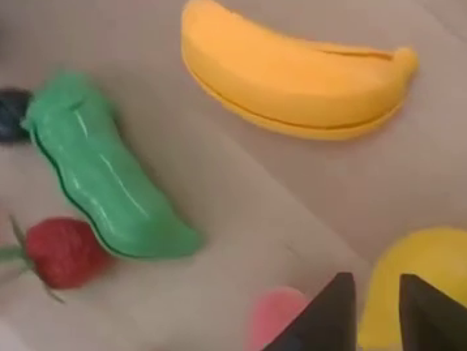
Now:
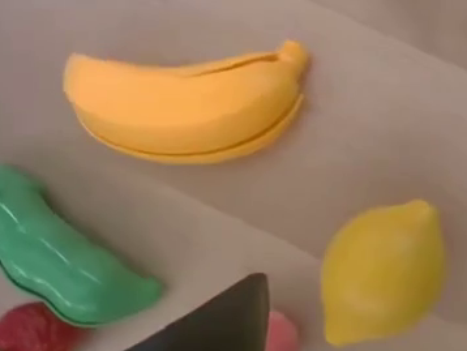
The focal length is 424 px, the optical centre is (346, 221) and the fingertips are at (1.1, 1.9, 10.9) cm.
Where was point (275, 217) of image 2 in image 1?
[331, 206]
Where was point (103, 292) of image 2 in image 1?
[148, 229]
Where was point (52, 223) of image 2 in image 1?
[118, 147]
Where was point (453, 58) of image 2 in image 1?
out of view
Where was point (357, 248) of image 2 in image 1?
[417, 260]
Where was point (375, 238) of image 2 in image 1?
[438, 255]
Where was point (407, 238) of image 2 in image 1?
out of view
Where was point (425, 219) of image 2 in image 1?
out of view
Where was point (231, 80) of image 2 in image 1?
[348, 66]
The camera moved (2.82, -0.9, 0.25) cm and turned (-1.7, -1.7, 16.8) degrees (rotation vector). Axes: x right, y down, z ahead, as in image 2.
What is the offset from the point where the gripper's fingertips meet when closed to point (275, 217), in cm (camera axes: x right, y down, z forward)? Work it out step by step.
In image 1: (331, 206)
Lens distortion: small
Corrected for the turn = (331, 206) rotated by (1.7, 1.7, -16.8) degrees = (338, 197)
Disparity in x = 338 - 275 = 63 px
Pixels from centre = 338 - 346 = -8 px
Depth = (focal length × move right - pixels from centre × move ahead) / disparity = (424 × 2.82 - (-8) × 0.25) / 63 = (1195.68 - (-2)) / 63 = 1197.68 / 63 = 19.0 cm
Right of the camera = (x - centre x) × depth / focal length = (275 - 346) × 19.0 / 424 = -3.2 cm
Down from the camera = (y - centre y) × depth / focal length = (217 - 221) × 19.0 / 424 = -0.2 cm
Offset = (right, down, depth) - fingertips = (-3.2, -0.2, 19.0) - (1.1, 1.9, 10.9) = (-4.3, -2.1, 8.1) cm
Between the fingers? no
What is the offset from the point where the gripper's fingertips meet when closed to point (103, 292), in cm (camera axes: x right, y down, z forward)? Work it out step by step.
In image 1: (148, 229)
Lens distortion: small
Corrected for the turn = (148, 229) rotated by (1.7, 1.7, -16.8) degrees = (172, 271)
Disparity in x = 172 - 103 = 69 px
Pixels from centre = 172 - 346 = -174 px
Depth = (focal length × move right - pixels from centre × move ahead) / disparity = (424 × 2.82 - (-174) × 0.25) / 69 = (1195.68 - (-43.5)) / 69 = 1239.18 / 69 = 18.0 cm
Right of the camera = (x - centre x) × depth / focal length = (103 - 346) × 18.0 / 424 = -10.3 cm
Down from the camera = (y - centre y) × depth / focal length = (292 - 221) × 18.0 / 424 = 3.0 cm
Offset = (right, down, depth) - fingertips = (-10.3, 3.0, 18.0) - (1.1, 1.9, 10.9) = (-11.4, 1.1, 7.1) cm
Between the fingers? no
